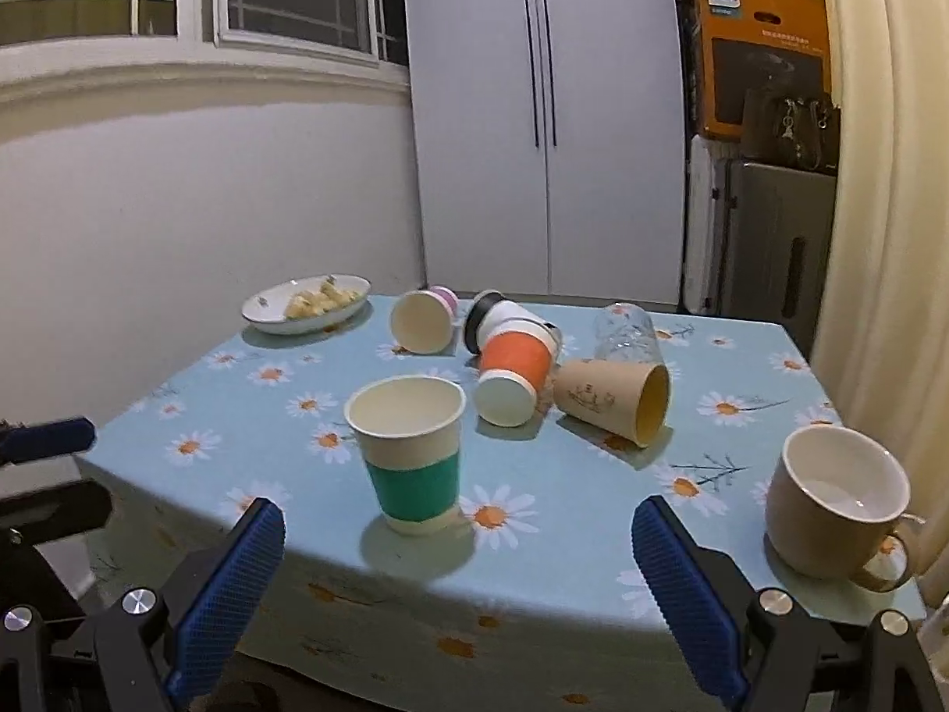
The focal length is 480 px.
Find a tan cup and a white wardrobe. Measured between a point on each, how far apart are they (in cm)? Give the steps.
Tan cup: at (623, 399), depth ≈ 35.8 cm
White wardrobe: at (545, 58), depth ≈ 139.7 cm
Difference in the image plane ≈ 115.8 cm
Depth difference = 139.7 − 35.8 = 103.9 cm
Distance = √(difference in the image plane² + depth difference²) = √(115.8² + 103.9²) = 155.6 cm
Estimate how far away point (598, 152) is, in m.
1.509
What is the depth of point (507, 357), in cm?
42.0
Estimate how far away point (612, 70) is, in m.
1.347
